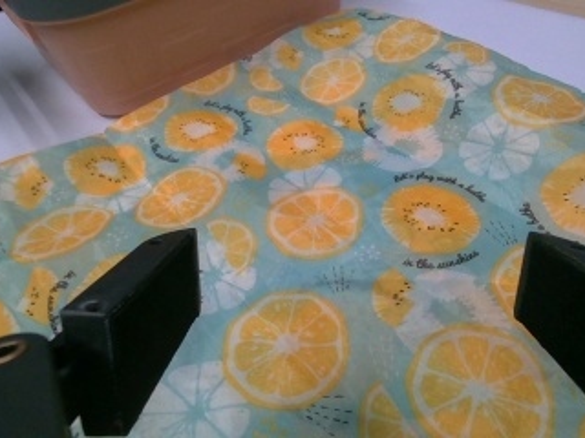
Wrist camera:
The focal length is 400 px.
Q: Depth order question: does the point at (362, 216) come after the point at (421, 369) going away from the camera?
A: Yes.
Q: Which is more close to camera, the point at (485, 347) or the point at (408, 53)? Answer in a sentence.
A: Of the point at (485, 347) and the point at (408, 53), the camera is closer to the point at (485, 347).
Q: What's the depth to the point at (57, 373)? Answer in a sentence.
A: Along the camera's viewing axis, the point at (57, 373) is 58 millimeters out.
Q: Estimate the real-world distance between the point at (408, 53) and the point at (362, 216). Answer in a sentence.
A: Going straight from the point at (408, 53) to the point at (362, 216) covers 138 millimeters.
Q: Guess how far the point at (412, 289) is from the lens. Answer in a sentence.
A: The camera sees the point at (412, 289) at a depth of 175 millimeters.
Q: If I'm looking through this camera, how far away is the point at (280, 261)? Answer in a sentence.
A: The distance from the camera to the point at (280, 261) is 196 millimeters.
